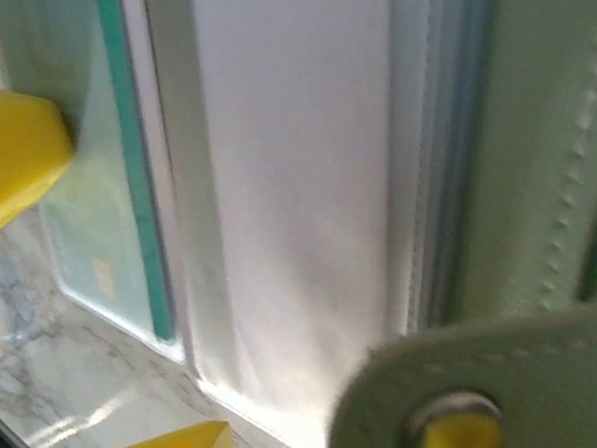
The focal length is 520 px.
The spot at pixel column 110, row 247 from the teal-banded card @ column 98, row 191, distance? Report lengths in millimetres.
14

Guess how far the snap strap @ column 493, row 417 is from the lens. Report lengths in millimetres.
52

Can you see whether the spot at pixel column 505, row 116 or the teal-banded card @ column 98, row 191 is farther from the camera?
teal-banded card @ column 98, row 191

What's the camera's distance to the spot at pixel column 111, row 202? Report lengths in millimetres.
122

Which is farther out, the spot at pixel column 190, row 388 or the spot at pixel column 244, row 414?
spot at pixel column 190, row 388

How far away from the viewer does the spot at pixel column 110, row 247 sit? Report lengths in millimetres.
130

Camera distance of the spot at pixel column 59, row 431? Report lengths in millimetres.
239

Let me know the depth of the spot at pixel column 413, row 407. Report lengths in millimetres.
51

